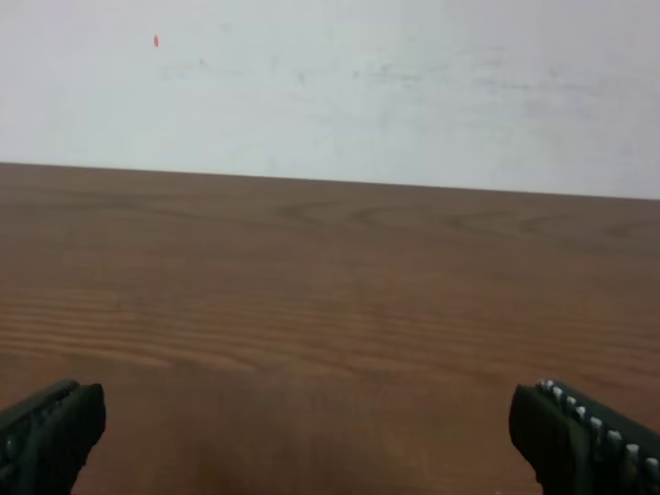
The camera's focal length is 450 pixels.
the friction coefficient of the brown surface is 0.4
[request] So how far away from us is the white wall located at x=418, y=69 in this picture, in inches?
[reply] 21.8
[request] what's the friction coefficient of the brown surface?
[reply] the brown surface has a friction coefficient of 0.4.
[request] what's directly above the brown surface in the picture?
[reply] a white wall-like surface
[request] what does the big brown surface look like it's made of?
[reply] wood, or wood-look laminate
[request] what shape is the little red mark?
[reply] a short, thin upright streak
